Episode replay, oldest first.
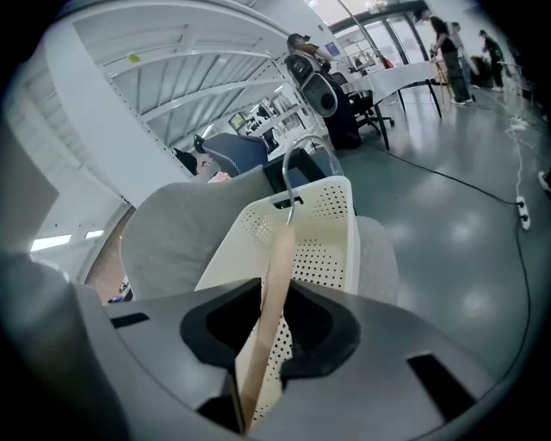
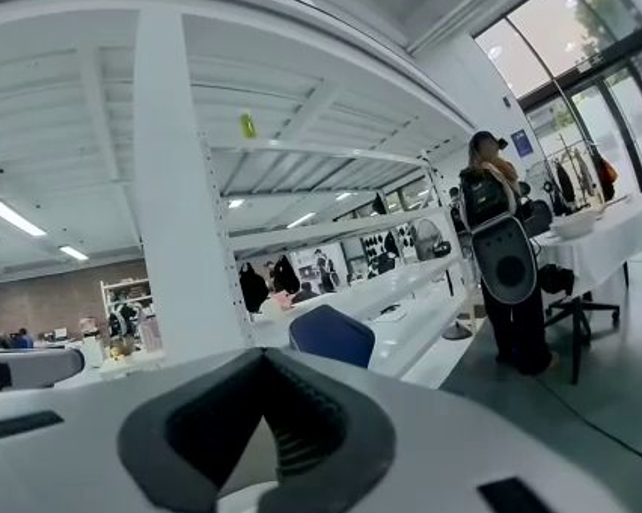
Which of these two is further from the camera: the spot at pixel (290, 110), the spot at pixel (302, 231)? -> The spot at pixel (290, 110)
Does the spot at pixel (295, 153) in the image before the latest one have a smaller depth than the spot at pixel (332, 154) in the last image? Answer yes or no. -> Yes
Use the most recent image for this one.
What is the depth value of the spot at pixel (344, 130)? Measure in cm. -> Around 286.5 cm
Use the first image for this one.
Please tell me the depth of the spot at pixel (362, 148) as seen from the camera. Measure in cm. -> Around 123.0 cm
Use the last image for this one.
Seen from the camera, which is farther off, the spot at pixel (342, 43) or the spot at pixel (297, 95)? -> The spot at pixel (297, 95)
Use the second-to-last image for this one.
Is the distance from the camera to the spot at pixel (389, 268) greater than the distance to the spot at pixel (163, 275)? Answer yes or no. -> No
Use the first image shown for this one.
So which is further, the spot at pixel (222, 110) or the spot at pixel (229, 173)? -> The spot at pixel (222, 110)
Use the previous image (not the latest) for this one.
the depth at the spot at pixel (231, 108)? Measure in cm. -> Around 117.6 cm
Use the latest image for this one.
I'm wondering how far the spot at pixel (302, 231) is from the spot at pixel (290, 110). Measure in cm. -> Around 185.4 cm
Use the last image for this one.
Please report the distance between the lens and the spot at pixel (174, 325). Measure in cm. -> Around 48.7 cm
